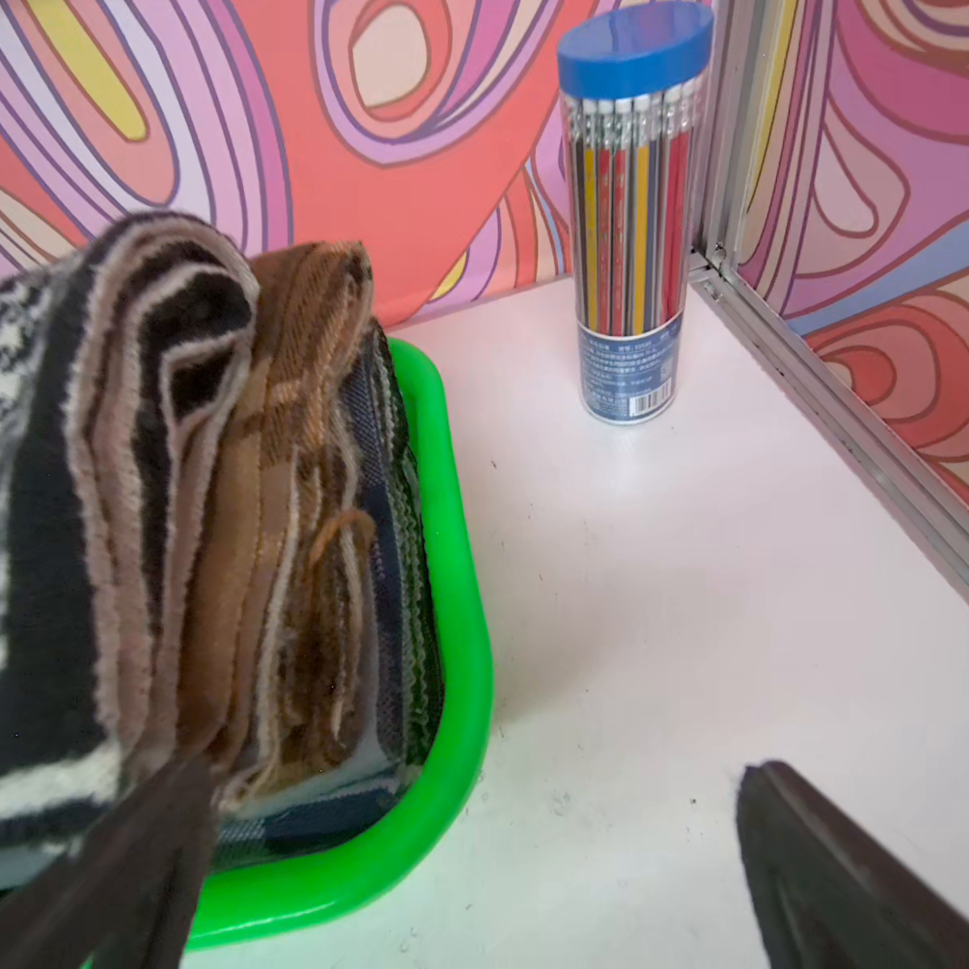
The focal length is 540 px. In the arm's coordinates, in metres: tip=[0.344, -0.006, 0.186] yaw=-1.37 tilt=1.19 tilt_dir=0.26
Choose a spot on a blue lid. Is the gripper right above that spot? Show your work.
Blue lid: at (634, 52)
Where the gripper would land: (558, 912)
Gap right in the picture ≈ 0.064 m
Gap up in the picture ≈ 0.256 m
Picture right, in the arm's axes = (cos(yaw), sin(yaw)) = (cos(-1.37), sin(-1.37)) = (0.199, -0.980)
Picture up, in the arm's axes = (-sin(yaw), cos(yaw)) = (0.980, 0.199)
Move = gap right × picture right + gap up × picture up = 0.064 × (0.199, -0.980) + 0.256 × (0.980, 0.199) = (0.264, -0.012) m
Goal = tip + move = (0.344, -0.006) + (0.264, -0.012) = (0.608, -0.018) m
Distance to move = √(0.264² + (-0.012)²) = 0.264 m
Lined up (within 0.02 m)? 0.264 ≥ 0.02, so no
